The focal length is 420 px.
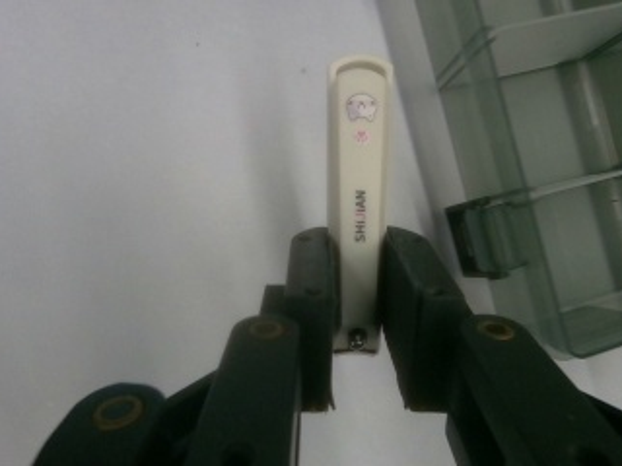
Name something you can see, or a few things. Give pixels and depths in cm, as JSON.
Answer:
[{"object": "box wall", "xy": [586, 195], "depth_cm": 16.5}, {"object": "slim cream nail clipper", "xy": [358, 208], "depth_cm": 8.4}]

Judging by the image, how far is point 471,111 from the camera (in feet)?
0.45

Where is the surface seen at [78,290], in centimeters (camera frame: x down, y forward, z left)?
(2.0, 14.8, 8.1)

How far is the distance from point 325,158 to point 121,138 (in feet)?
0.24

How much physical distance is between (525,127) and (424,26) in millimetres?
56

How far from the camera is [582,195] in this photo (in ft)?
0.54

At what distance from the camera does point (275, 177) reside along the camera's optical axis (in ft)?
0.51

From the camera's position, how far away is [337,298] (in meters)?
0.09

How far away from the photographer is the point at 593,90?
0.545 feet

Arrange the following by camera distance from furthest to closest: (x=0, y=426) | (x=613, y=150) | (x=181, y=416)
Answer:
(x=613, y=150) > (x=0, y=426) > (x=181, y=416)

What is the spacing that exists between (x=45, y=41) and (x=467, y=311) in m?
0.17

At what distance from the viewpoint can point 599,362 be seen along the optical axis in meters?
0.17

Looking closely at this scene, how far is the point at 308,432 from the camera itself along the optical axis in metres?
0.15

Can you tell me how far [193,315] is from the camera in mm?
151

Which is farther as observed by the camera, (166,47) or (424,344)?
(166,47)

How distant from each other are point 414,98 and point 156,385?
0.467 ft

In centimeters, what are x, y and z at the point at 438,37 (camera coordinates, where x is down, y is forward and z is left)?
(-6.9, 14.8, -4.5)
